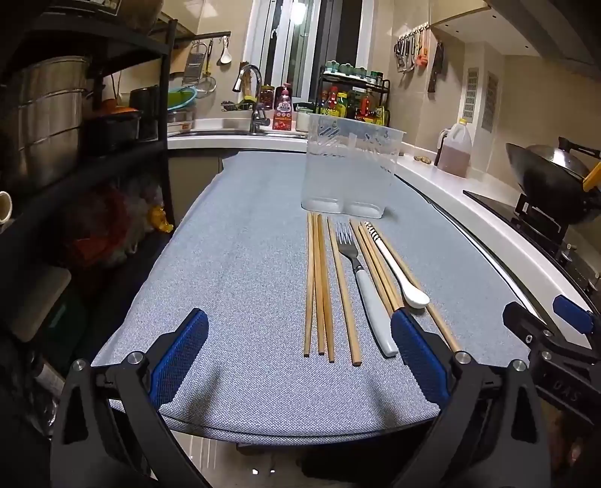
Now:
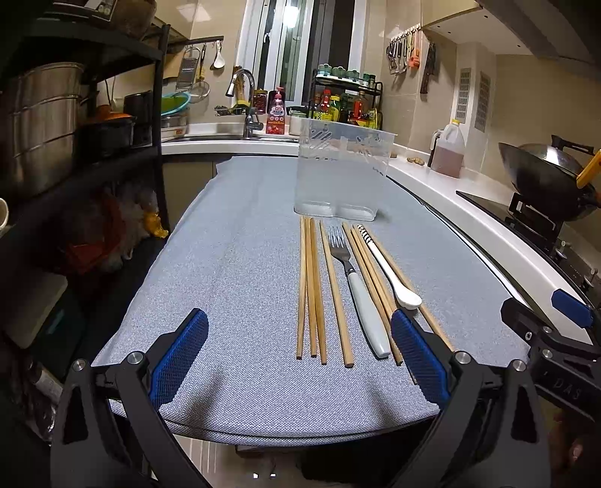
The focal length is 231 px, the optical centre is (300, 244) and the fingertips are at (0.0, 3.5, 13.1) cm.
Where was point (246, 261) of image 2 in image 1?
[254, 257]
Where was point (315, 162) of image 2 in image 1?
[323, 159]
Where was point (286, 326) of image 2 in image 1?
[294, 323]
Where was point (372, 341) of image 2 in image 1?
[380, 339]
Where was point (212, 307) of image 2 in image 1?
[218, 303]
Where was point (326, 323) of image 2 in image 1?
[334, 320]
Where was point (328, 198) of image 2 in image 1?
[335, 194]
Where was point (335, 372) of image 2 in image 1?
[343, 371]
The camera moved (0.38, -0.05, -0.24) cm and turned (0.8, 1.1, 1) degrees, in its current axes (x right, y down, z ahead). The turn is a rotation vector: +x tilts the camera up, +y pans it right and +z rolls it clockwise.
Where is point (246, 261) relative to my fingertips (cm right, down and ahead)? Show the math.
Same point in image 1: (254, 257)
Lens distortion: small
With the camera's turn undone = (254, 257) rotated by (-0.8, -1.1, -1) degrees = (250, 261)
Disparity in x = 250 - 246 = 4 px, too small to triangulate
Estimated depth: about 24.9 cm
Right of the camera: about -5.9 cm
Down from the camera: about 2.0 cm
Offset = (right, down, depth) - fingertips = (-5.9, 2.0, 24.9) - (0.0, 3.5, 13.1) = (-5.9, -1.5, 11.8) cm
Between the fingers? no
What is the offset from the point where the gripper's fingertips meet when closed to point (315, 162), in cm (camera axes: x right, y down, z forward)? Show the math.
Same point in image 1: (323, 159)
Lens distortion: small
With the camera's turn undone = (323, 159) rotated by (-0.8, -1.1, -1) degrees = (317, 162)
Disparity in x = 317 - 315 = 2 px, too small to triangulate
Estimated depth: about 34.1 cm
Right of the camera: about 2.3 cm
Down from the camera: about -12.6 cm
Offset = (right, down, depth) - fingertips = (2.3, -12.6, 34.1) - (0.0, 3.5, 13.1) = (2.3, -16.1, 21.0) cm
Between the fingers? no
